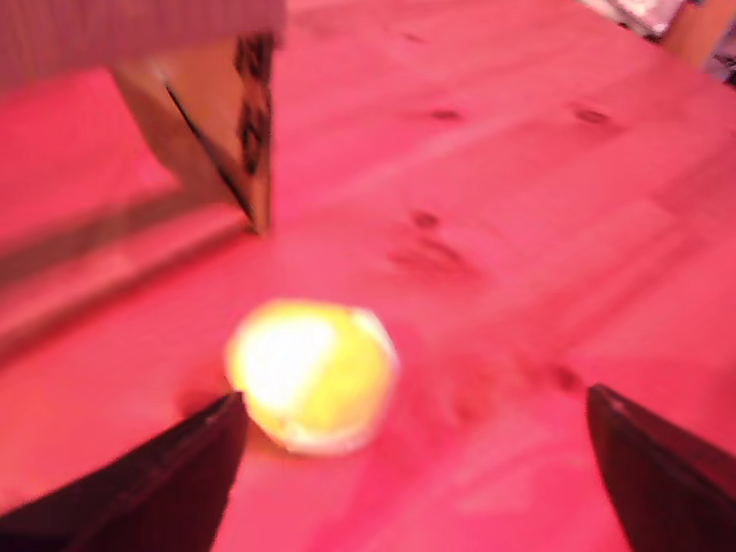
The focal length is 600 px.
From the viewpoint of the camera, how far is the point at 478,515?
22.1 cm

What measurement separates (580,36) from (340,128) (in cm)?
28.1

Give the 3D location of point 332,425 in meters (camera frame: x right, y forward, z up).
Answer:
(-0.012, 0.211, -0.052)

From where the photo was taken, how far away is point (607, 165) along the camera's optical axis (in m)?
0.393

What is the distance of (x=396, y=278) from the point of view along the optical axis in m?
0.297

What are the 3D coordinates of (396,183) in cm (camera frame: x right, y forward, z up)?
(1.7, 35.0, 5.4)

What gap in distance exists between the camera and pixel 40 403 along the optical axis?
0.233 meters

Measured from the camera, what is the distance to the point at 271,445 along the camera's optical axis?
0.759 ft

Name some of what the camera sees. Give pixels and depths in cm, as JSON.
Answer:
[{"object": "tower", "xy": [105, 12], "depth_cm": 18.6}, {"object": "footbag", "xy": [313, 375], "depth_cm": 21.6}]

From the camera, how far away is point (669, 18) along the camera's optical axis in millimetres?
550

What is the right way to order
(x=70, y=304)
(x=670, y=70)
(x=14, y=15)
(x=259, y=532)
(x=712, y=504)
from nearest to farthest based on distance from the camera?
(x=712, y=504) → (x=14, y=15) → (x=259, y=532) → (x=70, y=304) → (x=670, y=70)

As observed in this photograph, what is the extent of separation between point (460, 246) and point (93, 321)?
17.7 centimetres

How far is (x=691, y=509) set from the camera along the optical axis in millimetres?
87

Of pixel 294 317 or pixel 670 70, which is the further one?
pixel 670 70

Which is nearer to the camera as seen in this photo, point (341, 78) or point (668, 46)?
point (341, 78)

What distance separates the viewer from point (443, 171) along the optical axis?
1.191ft

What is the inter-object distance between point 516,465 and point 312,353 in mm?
92

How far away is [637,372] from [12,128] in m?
0.301
